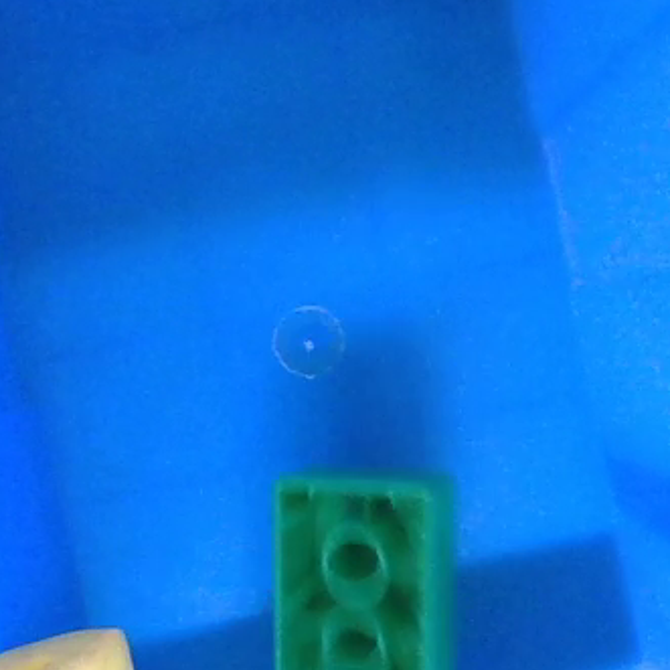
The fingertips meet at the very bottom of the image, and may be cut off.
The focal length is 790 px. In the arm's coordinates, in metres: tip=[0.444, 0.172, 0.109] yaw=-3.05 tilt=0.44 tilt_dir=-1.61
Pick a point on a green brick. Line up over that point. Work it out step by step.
Green brick: pixel (363, 543)
Spot straight below the gripper: (395, 556)
Error right in the picture ≈ -0.006 m
Error up in the picture ≈ 0.003 m
Picture right, in the arm's axes = (cos(yaw), sin(yaw)) = (cos(-3.05), sin(-3.05)) = (-0.996, -0.091)
Picture up, in the arm's axes = (-sin(yaw), cos(yaw)) = (0.091, -0.996)
Move = error right × picture right + error up × picture up = -0.006 × (-0.996, -0.091) + 0.003 × (0.091, -0.996) = (0.006, -0.002) m
Target = tip + move = (0.444, 0.172) + (0.006, -0.002) = (0.450, 0.170) m
Length of the move = √(0.006² + (-0.002)²) = 0.006 m
Lined up before moving (within 0.02 m)? 0.006 < 0.02, so yes
